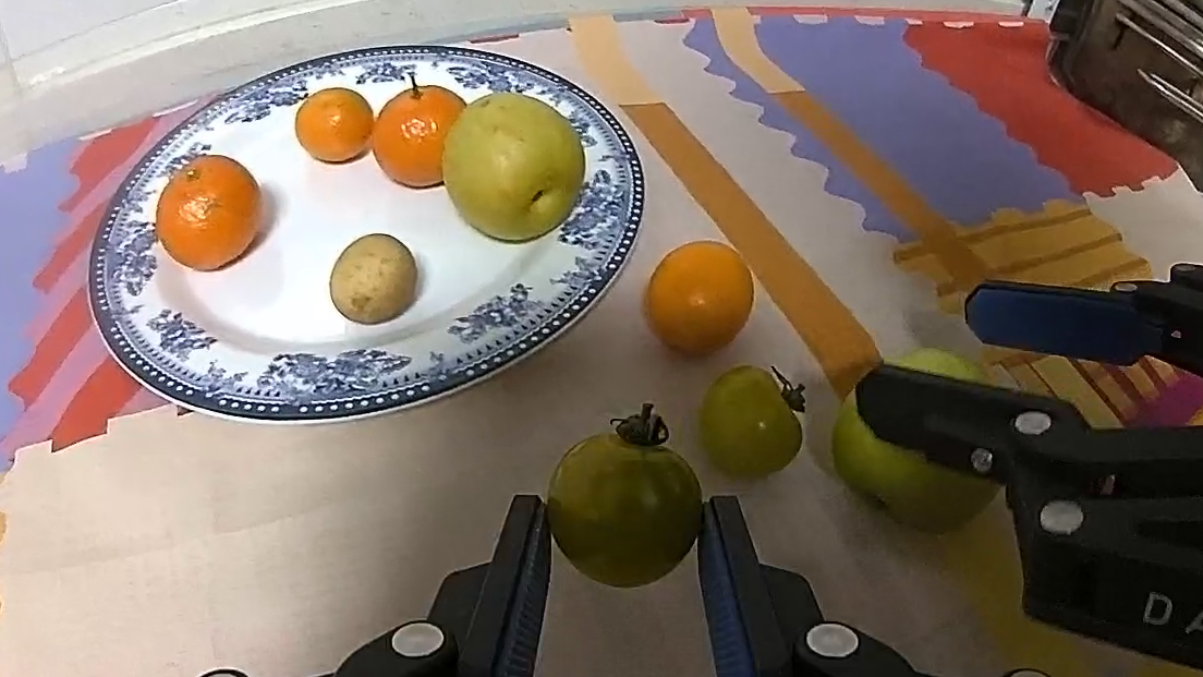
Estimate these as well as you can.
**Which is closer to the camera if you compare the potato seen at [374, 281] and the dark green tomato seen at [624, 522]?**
the dark green tomato

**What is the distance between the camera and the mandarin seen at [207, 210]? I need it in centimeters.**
19.4 centimeters

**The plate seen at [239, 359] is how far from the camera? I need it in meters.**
0.180 meters

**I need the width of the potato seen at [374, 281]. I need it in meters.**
0.028 meters

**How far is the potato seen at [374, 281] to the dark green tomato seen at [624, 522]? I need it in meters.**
0.119 meters

